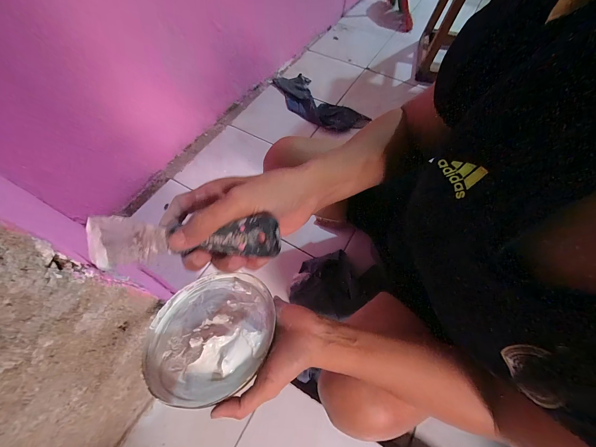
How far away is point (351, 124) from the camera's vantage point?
97.7 cm

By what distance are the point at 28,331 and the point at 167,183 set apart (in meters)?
0.688

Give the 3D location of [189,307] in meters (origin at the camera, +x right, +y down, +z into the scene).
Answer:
(-0.136, 0.105, 0.320)

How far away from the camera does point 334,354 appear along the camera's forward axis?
26.6cm

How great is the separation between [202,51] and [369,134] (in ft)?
2.706

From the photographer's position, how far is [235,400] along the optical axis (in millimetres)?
240

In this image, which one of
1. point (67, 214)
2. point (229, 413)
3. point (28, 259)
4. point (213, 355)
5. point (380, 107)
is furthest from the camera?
point (380, 107)

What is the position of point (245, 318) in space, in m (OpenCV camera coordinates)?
(-0.061, 0.110, 0.299)

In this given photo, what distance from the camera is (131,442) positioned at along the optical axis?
453mm

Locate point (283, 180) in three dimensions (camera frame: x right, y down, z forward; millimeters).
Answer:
(-12, -34, 203)

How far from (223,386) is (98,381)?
18.4 centimetres

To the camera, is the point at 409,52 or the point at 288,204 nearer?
the point at 288,204

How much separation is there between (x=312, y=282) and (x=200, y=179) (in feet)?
1.652

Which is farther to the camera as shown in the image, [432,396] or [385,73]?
[385,73]

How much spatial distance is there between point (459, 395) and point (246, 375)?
22.3 centimetres

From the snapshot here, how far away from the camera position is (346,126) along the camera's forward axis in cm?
97.6

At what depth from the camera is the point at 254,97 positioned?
1.074m

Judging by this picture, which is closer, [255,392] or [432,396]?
[255,392]

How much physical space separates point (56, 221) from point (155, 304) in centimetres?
49.9

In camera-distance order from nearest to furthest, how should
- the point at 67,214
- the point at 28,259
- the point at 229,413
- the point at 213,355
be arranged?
1. the point at 28,259
2. the point at 229,413
3. the point at 213,355
4. the point at 67,214

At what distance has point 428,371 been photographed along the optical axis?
0.900ft

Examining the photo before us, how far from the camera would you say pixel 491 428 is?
10.21 inches

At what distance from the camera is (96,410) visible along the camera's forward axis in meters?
0.343
